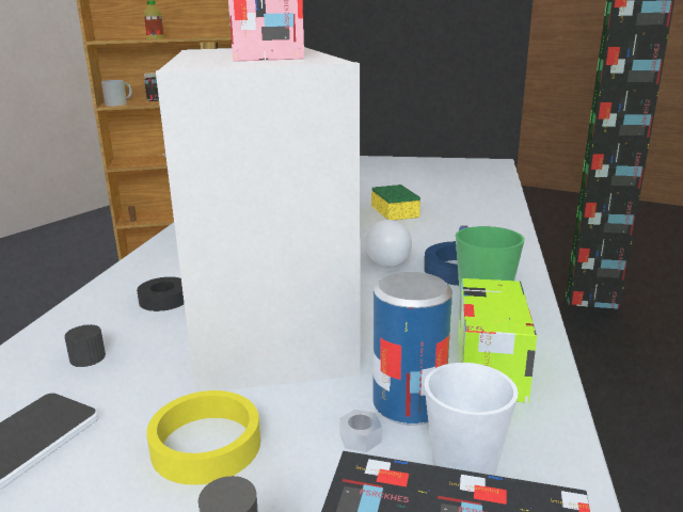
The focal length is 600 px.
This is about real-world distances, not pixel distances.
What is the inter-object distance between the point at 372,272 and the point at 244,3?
41.6 cm

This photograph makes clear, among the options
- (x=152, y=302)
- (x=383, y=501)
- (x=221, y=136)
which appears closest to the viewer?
(x=383, y=501)

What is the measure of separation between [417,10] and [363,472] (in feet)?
4.070

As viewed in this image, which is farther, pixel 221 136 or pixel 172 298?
pixel 172 298

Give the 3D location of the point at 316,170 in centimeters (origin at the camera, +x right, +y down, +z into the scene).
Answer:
(-2.2, -7.4, 51.7)

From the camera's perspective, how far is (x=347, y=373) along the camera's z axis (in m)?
0.599

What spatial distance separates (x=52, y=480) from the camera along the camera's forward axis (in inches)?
18.37

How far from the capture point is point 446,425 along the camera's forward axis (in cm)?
43.3

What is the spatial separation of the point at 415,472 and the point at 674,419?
62.40 inches

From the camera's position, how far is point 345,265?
55.5 centimetres

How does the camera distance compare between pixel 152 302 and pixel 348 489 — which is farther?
pixel 152 302

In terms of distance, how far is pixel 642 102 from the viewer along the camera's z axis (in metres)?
2.029

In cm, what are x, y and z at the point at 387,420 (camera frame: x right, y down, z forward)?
(4.1, 14.7, 53.5)

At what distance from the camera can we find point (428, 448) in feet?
1.642

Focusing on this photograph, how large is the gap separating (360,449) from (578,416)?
0.201 m

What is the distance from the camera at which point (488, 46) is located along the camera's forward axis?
1.401 m

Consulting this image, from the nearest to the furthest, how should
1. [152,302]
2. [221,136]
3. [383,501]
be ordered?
[383,501], [221,136], [152,302]

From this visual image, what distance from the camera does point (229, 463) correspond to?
46.6cm

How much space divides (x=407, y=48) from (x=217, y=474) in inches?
47.45

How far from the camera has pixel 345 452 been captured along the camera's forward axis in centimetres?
41.8

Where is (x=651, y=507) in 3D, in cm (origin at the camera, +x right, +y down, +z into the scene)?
(70.6, 57.4, 139.3)

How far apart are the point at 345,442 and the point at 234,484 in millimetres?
195
